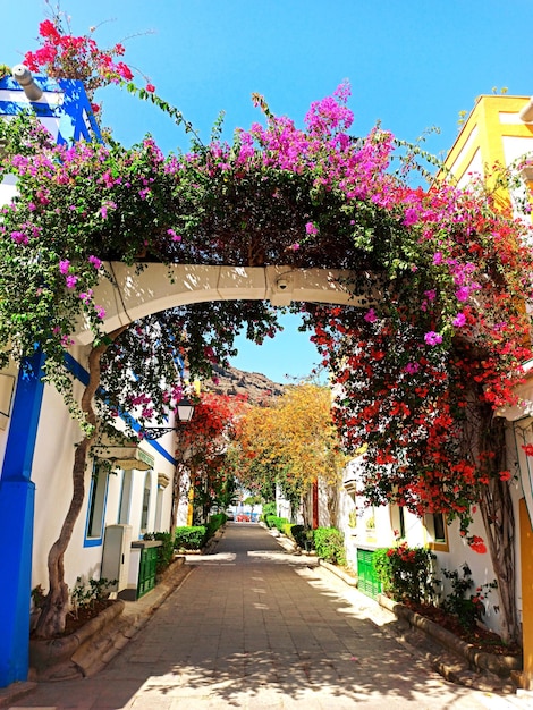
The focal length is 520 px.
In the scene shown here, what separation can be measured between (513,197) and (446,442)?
3377 millimetres

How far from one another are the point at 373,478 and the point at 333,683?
2.52 m

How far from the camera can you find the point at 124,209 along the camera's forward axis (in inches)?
207

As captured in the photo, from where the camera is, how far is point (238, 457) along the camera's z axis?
24984 millimetres

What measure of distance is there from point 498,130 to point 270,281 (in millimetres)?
4115

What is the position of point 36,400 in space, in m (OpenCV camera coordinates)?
(-2.39, 0.48, 5.39)

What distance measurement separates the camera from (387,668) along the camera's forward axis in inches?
232

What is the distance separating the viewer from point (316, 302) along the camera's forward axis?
679cm

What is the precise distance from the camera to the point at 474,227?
609 cm

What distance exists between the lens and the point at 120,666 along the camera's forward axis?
5.74 m

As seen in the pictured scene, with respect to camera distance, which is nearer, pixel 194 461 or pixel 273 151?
pixel 273 151

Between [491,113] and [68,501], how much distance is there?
7.90m

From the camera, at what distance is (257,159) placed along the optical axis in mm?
5316

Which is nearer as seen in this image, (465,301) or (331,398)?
(465,301)

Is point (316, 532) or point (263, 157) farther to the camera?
point (316, 532)

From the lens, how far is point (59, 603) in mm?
5562

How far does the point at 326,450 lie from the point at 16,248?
12.1m

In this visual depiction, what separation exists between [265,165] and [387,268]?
5.47 feet

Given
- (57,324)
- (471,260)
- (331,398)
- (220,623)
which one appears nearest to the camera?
(57,324)

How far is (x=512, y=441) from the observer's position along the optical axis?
600 cm

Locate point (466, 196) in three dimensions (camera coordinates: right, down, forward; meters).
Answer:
(2.40, -1.90, 6.20)

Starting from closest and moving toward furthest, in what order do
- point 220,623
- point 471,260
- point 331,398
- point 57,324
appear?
point 57,324 → point 471,260 → point 220,623 → point 331,398

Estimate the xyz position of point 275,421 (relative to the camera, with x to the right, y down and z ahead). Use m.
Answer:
(0.31, 2.44, 19.05)
